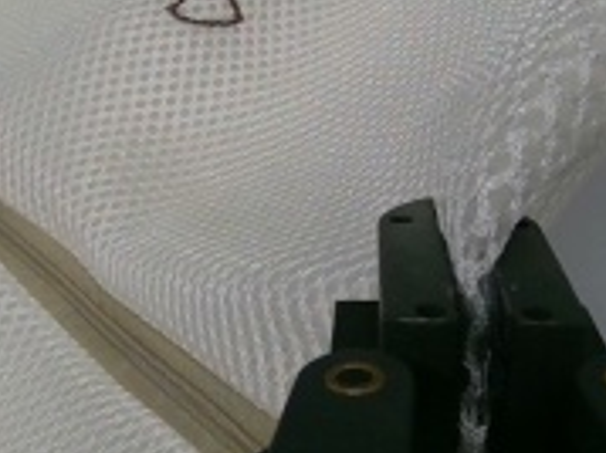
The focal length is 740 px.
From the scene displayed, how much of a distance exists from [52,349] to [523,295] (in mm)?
155

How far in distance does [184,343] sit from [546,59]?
0.376ft

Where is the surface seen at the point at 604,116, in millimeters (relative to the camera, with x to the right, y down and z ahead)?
(48, -17, 112)

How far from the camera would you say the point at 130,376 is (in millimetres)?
192

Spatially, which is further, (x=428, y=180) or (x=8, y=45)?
(x=8, y=45)

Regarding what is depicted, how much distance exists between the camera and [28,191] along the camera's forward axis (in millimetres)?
227

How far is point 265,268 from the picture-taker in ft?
0.628

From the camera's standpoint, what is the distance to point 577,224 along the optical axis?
17.1 centimetres

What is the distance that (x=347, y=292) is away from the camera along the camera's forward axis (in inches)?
7.05

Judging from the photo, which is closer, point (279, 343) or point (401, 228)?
point (401, 228)

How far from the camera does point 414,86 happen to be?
0.208m

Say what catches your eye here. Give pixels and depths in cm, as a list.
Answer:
- netting (482,322): 9.0 cm

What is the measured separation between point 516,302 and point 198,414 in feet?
0.381

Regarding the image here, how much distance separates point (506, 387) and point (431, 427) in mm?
10

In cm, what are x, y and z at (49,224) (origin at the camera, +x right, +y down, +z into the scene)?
(-7.2, 0.0, 22.1)

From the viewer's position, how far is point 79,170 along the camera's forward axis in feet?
0.725

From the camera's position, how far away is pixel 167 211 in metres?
0.210

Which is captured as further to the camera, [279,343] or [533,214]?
[279,343]
